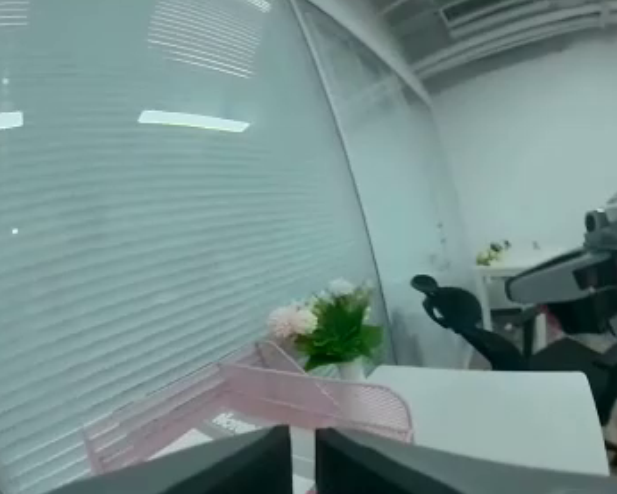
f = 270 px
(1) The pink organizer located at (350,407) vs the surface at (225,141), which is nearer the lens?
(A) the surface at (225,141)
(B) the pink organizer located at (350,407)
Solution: B
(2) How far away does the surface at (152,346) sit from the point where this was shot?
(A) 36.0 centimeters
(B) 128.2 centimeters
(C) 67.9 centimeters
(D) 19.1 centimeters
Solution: A
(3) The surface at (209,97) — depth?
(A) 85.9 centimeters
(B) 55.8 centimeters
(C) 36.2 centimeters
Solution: B
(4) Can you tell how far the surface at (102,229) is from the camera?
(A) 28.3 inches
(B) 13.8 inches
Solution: B
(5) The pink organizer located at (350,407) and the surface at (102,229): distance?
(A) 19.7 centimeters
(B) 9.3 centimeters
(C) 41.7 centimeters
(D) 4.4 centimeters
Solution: C
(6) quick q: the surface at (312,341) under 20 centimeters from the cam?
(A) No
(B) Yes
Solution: A
